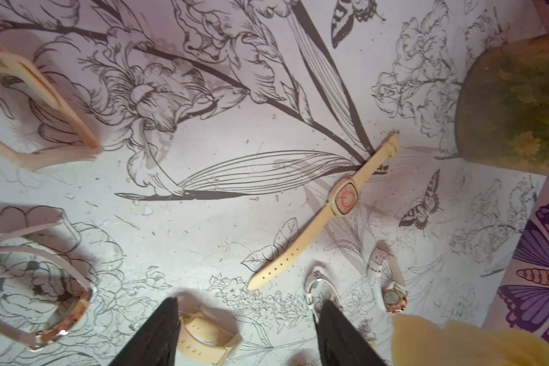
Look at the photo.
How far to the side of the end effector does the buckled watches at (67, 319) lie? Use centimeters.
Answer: 10.9 centimeters left
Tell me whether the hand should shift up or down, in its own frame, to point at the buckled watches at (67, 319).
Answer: down
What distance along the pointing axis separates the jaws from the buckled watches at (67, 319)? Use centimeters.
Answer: 2.7 centimeters
